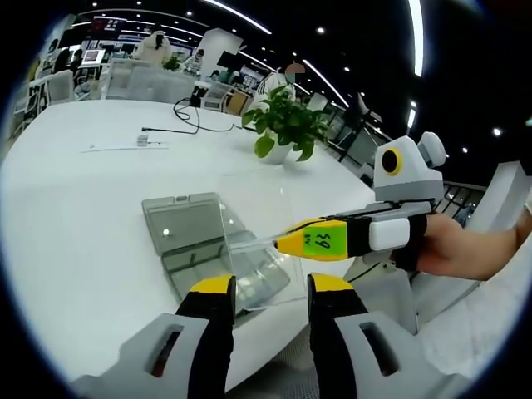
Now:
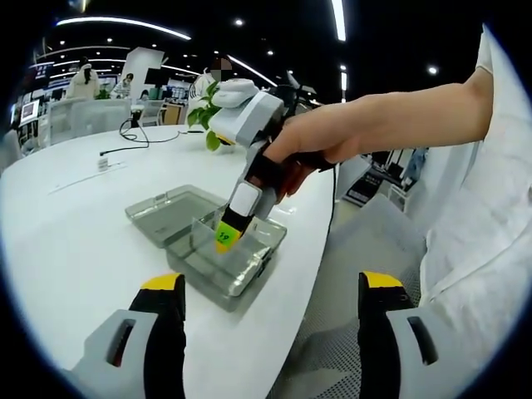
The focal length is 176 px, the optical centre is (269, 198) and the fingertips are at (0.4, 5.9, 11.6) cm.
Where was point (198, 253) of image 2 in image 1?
[195, 270]
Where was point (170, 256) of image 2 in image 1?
[162, 267]
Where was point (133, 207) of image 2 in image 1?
[151, 201]
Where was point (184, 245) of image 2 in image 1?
[180, 259]
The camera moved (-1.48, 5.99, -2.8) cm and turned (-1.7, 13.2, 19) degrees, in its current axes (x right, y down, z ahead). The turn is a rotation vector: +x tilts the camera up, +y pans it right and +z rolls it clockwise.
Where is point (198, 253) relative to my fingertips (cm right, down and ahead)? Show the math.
In image 1: (195, 270)
Lens distortion: too large to triangulate
Estimated depth ≈ 24.4 cm
Right of the camera ≈ -11.0 cm
Down from the camera ≈ 8.5 cm
Offset = (right, down, depth) - fingertips = (-11.0, 8.5, 24.4) - (0.4, 5.9, 11.6) = (-11.4, 2.6, 12.8) cm
Would the fingertips close on that exact spot? no
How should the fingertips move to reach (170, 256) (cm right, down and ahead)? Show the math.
In image 1: (162, 267)
Lens distortion: too large to triangulate
Estimated depth ≈ 18.0 cm
Right of the camera ≈ -12.0 cm
Down from the camera ≈ 7.0 cm
Offset = (right, down, depth) - fingertips = (-12.0, 7.0, 18.0) - (0.4, 5.9, 11.6) = (-12.4, 1.1, 6.4) cm
Would the fingertips close on that exact spot? no
